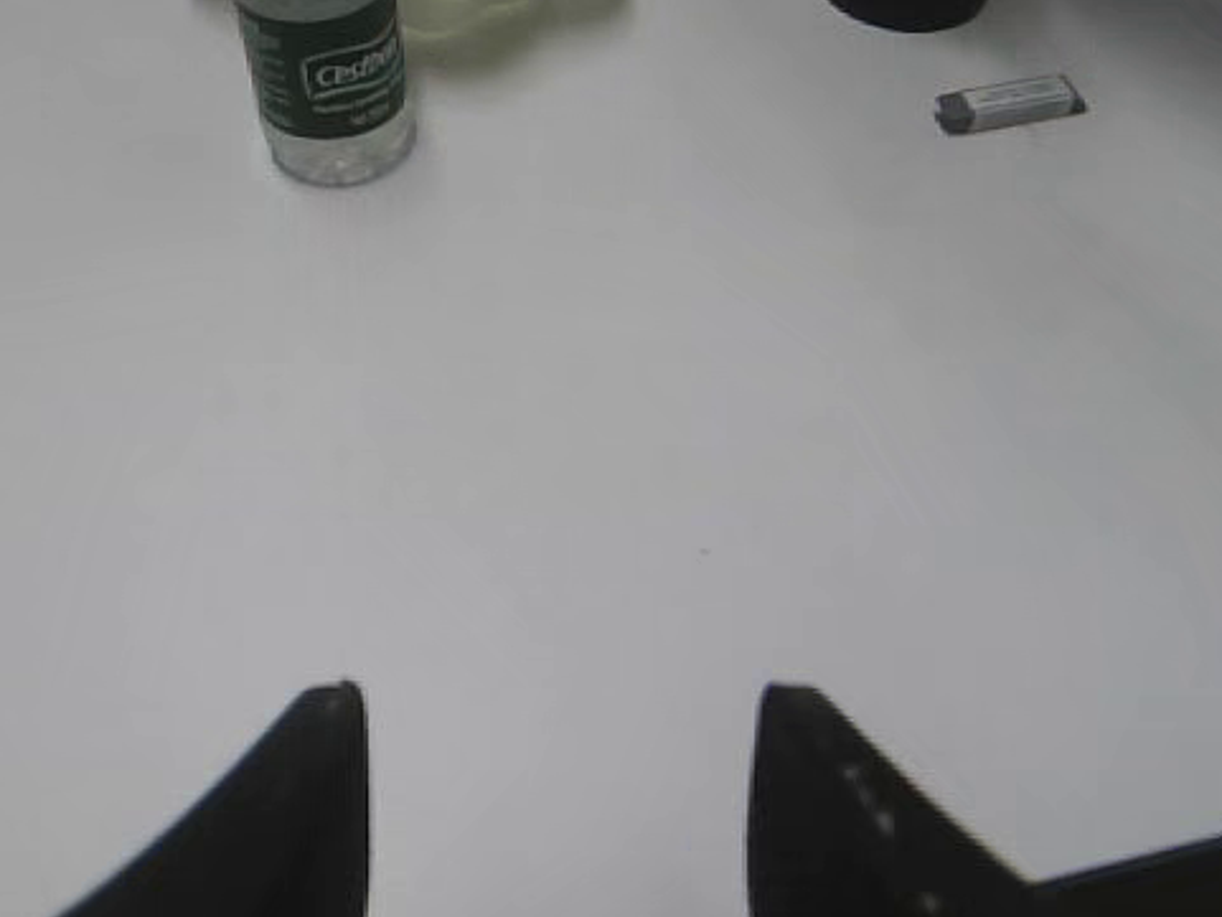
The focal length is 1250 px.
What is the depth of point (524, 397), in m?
0.43
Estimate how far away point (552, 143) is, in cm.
50.8
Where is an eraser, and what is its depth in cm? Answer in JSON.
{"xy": [1007, 107], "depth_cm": 50.6}
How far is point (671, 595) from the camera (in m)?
0.39
